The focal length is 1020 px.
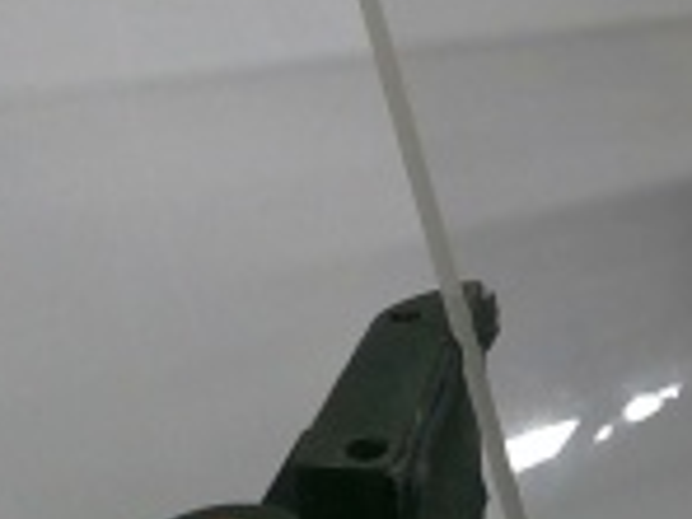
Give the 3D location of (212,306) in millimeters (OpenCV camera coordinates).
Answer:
(-22, 9, 189)

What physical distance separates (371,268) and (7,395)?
0.213 ft

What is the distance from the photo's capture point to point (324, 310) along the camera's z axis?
7.46 inches

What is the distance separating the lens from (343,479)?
0.074 meters

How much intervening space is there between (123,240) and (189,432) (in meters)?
0.043

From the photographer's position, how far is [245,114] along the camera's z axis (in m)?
0.223

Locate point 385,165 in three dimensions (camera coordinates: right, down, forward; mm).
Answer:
(9, -19, 217)

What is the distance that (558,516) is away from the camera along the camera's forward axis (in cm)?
16.4

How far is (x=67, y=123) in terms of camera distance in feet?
0.706

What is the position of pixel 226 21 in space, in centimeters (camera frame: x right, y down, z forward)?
(-2.5, -5.4, 24.3)

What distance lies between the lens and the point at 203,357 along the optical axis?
181mm

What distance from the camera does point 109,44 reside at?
0.233m

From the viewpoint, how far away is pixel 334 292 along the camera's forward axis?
19.3 cm

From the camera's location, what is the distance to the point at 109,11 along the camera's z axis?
0.240 m
